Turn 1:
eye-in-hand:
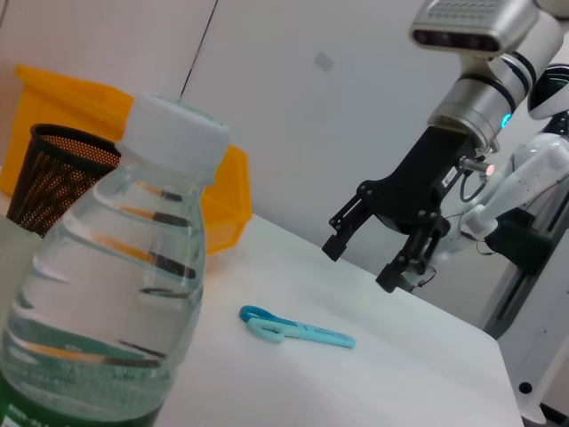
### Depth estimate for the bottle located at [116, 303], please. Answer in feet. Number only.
0.5

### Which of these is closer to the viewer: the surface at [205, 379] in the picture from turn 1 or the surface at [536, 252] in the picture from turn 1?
surface at [205, 379] in the picture from turn 1

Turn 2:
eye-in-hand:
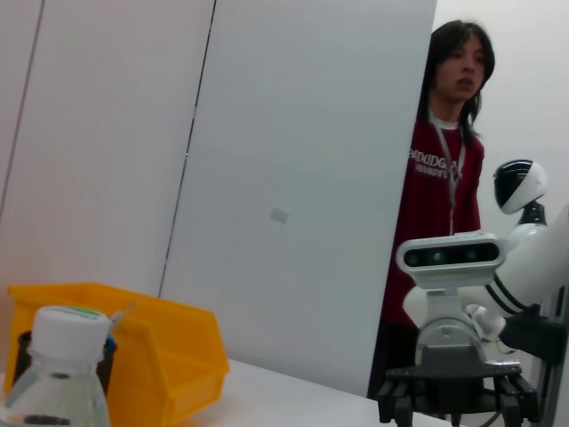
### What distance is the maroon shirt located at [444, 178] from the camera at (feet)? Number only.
4.2

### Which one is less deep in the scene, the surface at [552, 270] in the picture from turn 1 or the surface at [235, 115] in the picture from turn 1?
surface at [235, 115] in the picture from turn 1

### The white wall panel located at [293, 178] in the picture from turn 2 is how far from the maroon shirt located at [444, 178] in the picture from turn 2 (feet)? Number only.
1.6

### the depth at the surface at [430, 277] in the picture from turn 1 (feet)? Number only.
6.2

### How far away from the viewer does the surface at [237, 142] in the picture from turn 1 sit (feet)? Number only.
2.9

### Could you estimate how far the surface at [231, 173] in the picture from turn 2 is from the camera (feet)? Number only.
3.2

